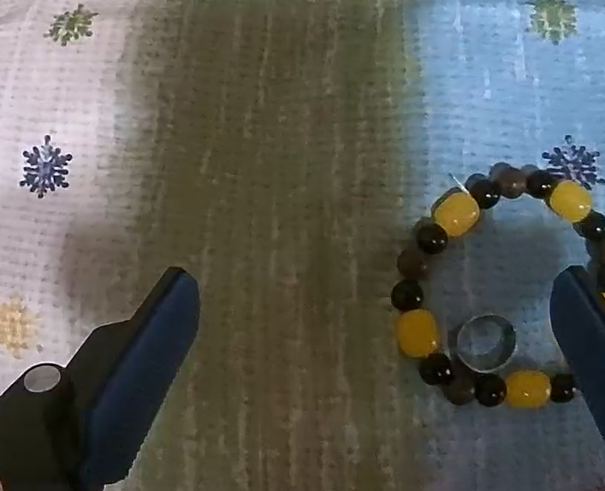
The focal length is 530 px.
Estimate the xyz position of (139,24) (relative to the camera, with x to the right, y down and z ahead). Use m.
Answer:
(-0.066, -0.082, 0.184)

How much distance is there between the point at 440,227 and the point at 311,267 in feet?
0.14

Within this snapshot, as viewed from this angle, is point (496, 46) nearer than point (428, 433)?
No

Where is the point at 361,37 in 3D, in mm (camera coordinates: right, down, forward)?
(20, -74, 176)

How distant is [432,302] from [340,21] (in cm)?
10.5

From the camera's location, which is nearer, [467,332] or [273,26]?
[467,332]

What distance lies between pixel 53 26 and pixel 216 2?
0.07 m

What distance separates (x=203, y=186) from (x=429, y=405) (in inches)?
3.85

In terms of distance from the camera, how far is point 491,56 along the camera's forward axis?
0.17 m

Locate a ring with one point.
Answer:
[484,341]

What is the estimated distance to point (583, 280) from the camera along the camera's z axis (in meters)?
0.10

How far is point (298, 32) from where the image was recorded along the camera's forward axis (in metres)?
0.18

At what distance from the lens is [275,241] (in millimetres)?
163

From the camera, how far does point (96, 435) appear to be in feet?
0.25

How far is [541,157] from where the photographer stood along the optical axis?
0.530 ft

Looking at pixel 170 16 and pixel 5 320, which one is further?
pixel 170 16

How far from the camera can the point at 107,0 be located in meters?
0.19

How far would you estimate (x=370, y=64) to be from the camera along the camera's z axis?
0.569 ft
